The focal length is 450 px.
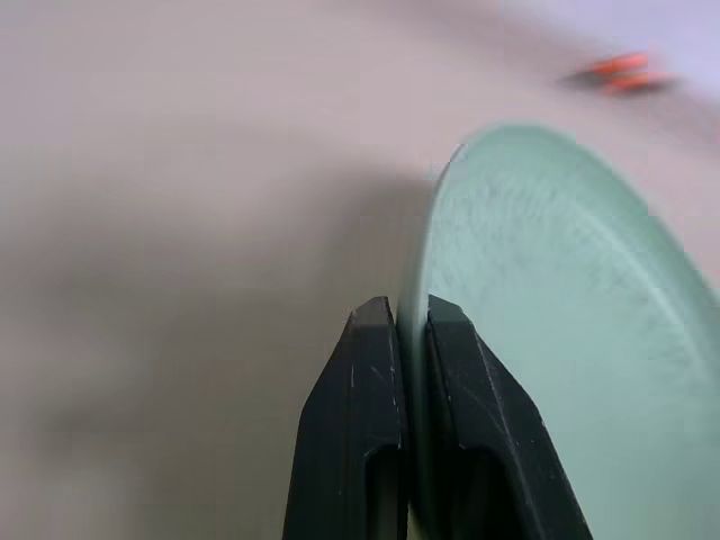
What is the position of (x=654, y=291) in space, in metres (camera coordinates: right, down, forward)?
(0.134, 0.009, 0.201)

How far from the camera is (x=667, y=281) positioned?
20.4 cm

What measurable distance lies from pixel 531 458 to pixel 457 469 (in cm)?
1.0

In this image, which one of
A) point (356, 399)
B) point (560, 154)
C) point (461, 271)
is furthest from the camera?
point (560, 154)

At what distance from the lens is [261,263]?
15.5 centimetres

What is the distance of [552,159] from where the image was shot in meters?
0.176

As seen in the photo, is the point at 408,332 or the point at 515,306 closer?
the point at 408,332

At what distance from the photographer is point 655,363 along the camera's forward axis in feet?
0.610

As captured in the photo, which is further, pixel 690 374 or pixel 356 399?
pixel 690 374

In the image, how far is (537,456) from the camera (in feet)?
0.199

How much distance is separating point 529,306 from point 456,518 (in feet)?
0.338

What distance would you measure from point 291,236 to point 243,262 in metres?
0.023

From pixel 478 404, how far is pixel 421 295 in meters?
0.026

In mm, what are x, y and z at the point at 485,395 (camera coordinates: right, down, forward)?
(19, 18, 66)

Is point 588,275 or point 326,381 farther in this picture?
point 588,275

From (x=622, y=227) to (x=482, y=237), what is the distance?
0.308 ft

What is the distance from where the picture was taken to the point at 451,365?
7.0cm

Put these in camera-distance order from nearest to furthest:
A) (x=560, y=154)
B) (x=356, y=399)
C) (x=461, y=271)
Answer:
(x=356, y=399) → (x=461, y=271) → (x=560, y=154)

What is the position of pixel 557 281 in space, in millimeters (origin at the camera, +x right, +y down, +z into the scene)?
(75, 3, 169)

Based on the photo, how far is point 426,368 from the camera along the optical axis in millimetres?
74

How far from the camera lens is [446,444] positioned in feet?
0.207

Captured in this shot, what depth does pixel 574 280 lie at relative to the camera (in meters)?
0.176
